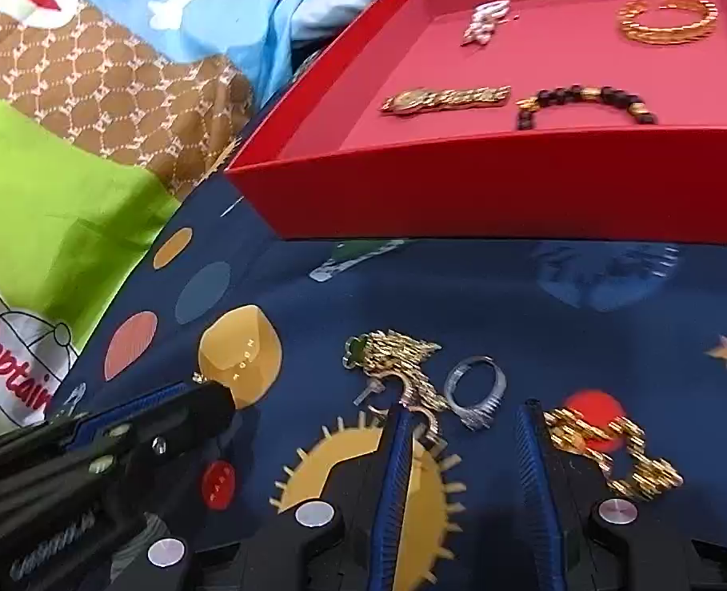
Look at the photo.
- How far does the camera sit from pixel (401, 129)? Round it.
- 26 centimetres
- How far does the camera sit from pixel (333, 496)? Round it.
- 9 centimetres
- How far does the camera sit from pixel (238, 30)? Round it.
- 41 centimetres
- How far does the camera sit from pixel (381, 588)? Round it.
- 7 centimetres
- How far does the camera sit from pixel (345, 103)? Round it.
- 28 centimetres
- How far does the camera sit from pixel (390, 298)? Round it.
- 19 centimetres
